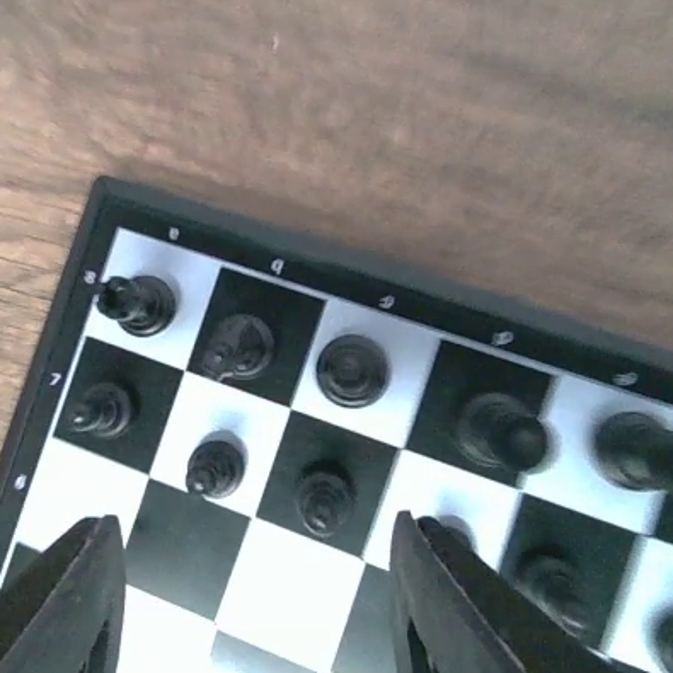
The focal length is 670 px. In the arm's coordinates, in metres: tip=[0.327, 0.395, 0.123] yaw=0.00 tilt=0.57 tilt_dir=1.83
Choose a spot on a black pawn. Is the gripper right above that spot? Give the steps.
Black pawn: at (217, 465)
Where the gripper would land: (309, 480)
Gap right in the picture ≈ -0.023 m
Gap up in the picture ≈ 0.005 m
Picture right, in the arm's axes = (cos(yaw), sin(yaw)) = (cos(0.00), sin(0.00)) = (1.000, 0.000)
Picture up, in the arm's axes = (-sin(yaw), cos(yaw)) = (0.000, 1.000)
Move = gap right × picture right + gap up × picture up = -0.023 × (1.000, 0.000) + 0.005 × (0.000, 1.000) = (-0.023, 0.005) m
New position = tip + move = (0.327, 0.395) + (-0.023, 0.005) = (0.304, 0.400) m
Length of the move = √((-0.023)² + 0.005²) = 0.024 m
Lined up (within 0.02 m)? 0.024 ≥ 0.02, so no
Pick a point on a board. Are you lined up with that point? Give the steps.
Board: at (258, 615)
Where the gripper would land: (309, 480)
Gap right in the picture ≈ -0.014 m
Gap up in the picture ≈ -0.037 m
Picture right, in the arm's axes = (cos(yaw), sin(yaw)) = (cos(0.00), sin(0.00)) = (1.000, 0.000)
Picture up, in the arm's axes = (-sin(yaw), cos(yaw)) = (0.000, 1.000)
Move = gap right × picture right + gap up × picture up = -0.014 × (1.000, 0.000) + (-0.037) × (0.000, 1.000) = (-0.014, -0.037) m
New position = tip + move = (0.327, 0.395) + (-0.014, -0.037) = (0.313, 0.358) m
Length of the move = √((-0.014)² + (-0.037)²) = 0.040 m
Lined up (within 0.02 m)? 0.040 ≥ 0.02, so no
